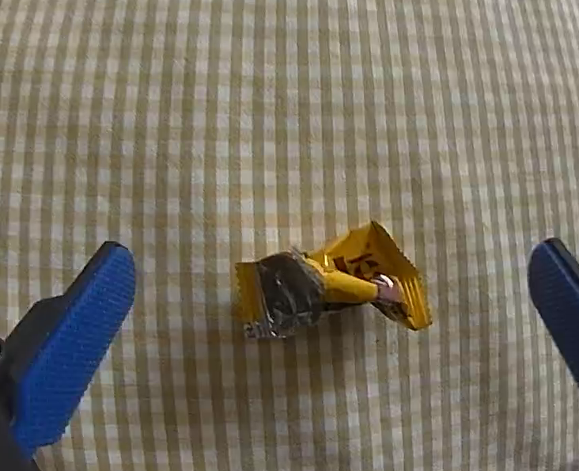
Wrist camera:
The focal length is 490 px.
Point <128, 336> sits 19.4 centimetres from the camera.
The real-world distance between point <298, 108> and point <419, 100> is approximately 6.0 centimetres.
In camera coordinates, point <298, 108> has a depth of 21.0 centimetres.
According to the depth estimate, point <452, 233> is 21.8 centimetres from the camera.
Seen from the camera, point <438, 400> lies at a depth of 21.6 centimetres.
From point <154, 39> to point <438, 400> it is 21.1 centimetres.
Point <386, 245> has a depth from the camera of 19.4 centimetres.
